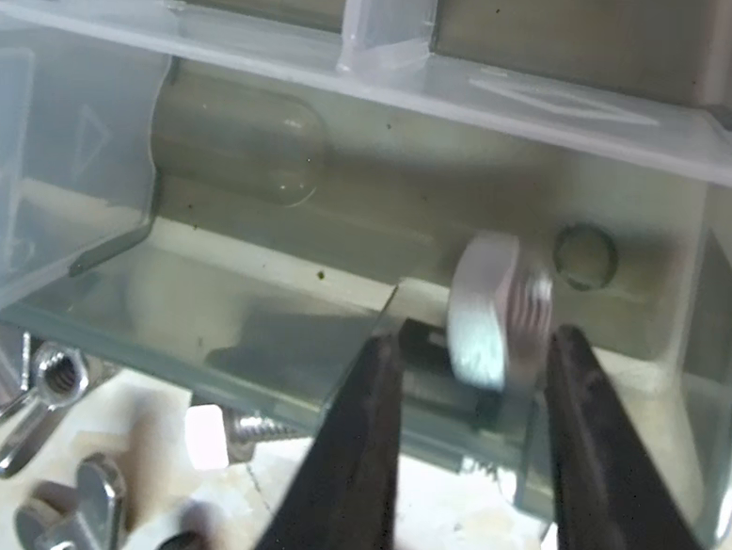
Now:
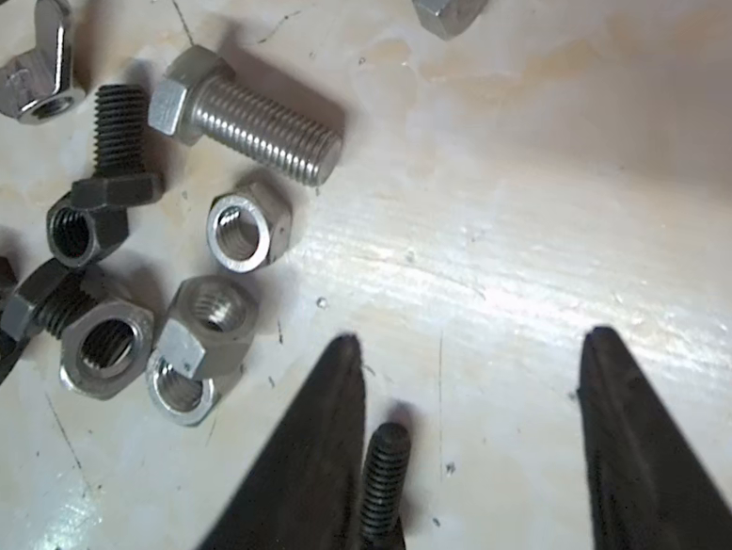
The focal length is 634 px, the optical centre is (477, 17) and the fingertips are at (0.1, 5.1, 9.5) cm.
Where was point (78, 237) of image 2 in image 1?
out of view
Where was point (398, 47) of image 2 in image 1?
[500, 518]
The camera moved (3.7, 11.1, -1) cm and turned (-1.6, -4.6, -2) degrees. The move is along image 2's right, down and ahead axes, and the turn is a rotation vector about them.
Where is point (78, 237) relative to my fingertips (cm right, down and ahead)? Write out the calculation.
Match in image 1: out of view, so can't triangulate
Depth ≈ 20.3 cm
Right of the camera ≈ -12.8 cm
Down from the camera ≈ 6.6 cm
Offset = (right, down, depth) - fingertips = (-12.8, 6.6, 20.3) - (0.1, 5.1, 9.5) = (-12.9, 1.5, 10.8) cm
Between the fingers? no
